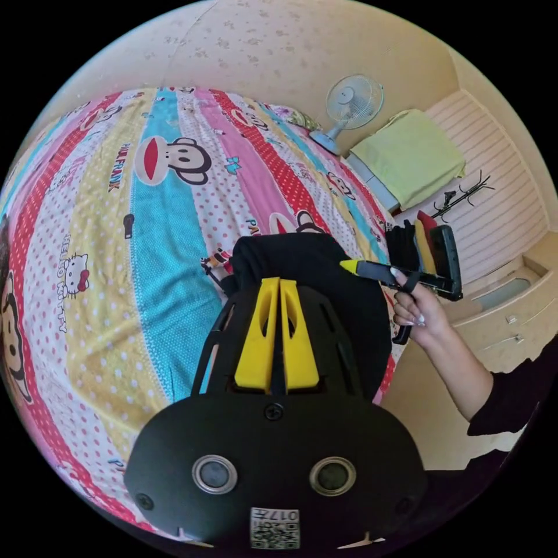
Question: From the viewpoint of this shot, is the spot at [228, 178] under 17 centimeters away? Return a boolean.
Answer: False

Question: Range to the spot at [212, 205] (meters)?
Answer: About 0.280 meters.

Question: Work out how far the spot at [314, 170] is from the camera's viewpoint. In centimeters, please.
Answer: About 60.9 centimeters.

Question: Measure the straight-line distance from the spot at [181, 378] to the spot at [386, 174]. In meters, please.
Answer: About 2.436 meters.

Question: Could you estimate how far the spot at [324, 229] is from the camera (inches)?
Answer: About 17.7 inches.

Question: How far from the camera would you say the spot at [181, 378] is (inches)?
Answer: About 6.1 inches.

